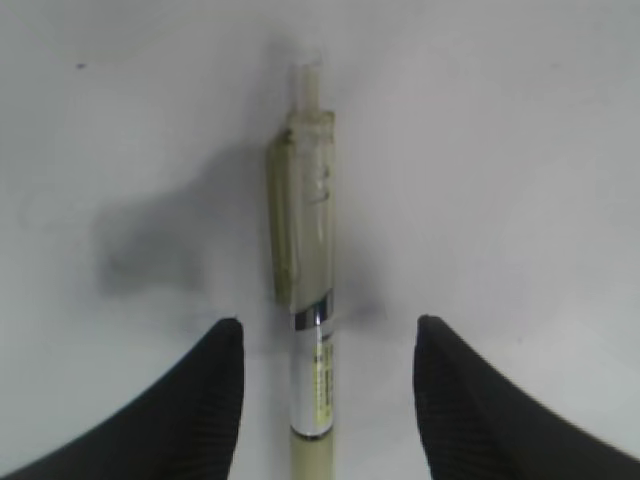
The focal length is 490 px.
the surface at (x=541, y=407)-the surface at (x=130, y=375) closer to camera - The surface at (x=541, y=407)
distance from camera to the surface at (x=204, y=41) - 4.2 inches
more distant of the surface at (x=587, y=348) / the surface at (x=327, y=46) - The surface at (x=587, y=348)
